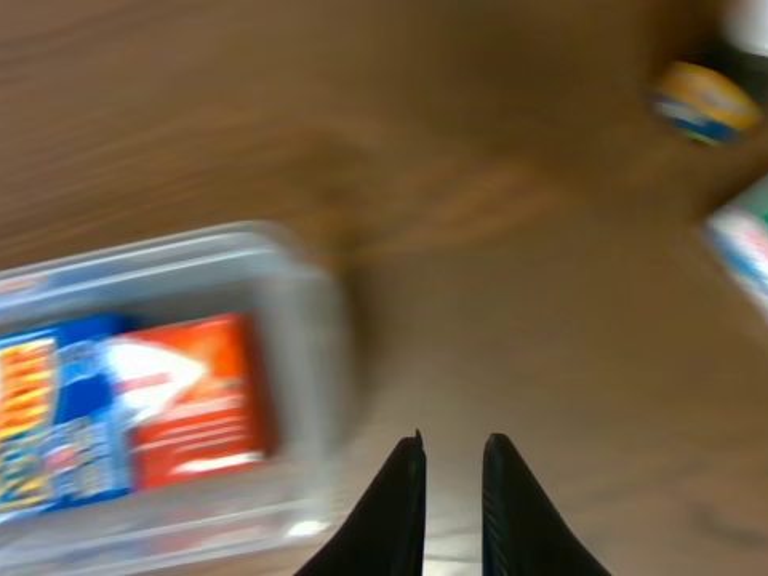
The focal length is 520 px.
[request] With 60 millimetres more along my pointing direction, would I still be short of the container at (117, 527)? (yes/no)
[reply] yes
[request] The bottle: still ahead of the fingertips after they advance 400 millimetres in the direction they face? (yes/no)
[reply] no
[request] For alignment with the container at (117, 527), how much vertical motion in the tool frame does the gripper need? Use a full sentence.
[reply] According to the wrist camera, the container at (117, 527) sits relative to the claw's center line at 186 millimetres down.
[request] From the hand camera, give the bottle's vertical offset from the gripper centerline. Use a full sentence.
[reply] To line the gripper up with the bottle in its own frame, it must move 56 millimetres up.
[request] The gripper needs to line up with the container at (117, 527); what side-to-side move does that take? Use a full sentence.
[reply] The sideways correction needed to align the end effector with the container at (117, 527) is 200 millimetres to the left.
